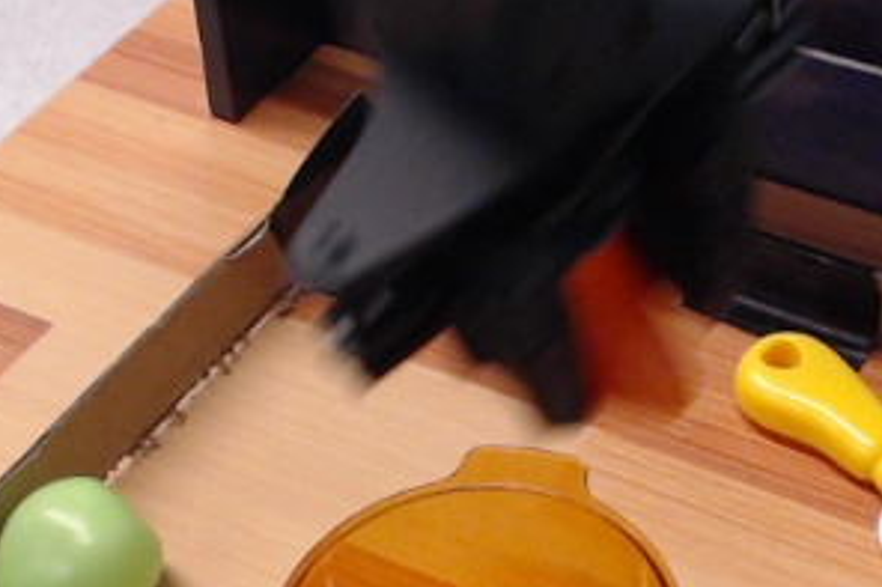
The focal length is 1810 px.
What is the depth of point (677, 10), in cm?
29.2
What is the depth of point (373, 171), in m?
0.28
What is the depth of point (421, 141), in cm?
28.0
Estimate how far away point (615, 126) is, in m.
0.28
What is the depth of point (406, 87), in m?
0.29
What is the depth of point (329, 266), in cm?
26.7
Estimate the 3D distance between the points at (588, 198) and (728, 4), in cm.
3.9
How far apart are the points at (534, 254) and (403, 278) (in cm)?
2.3
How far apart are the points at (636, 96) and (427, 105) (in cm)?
3.3
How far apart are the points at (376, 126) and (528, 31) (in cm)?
3.9
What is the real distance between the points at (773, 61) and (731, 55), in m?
0.01
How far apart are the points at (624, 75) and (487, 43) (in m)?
0.03
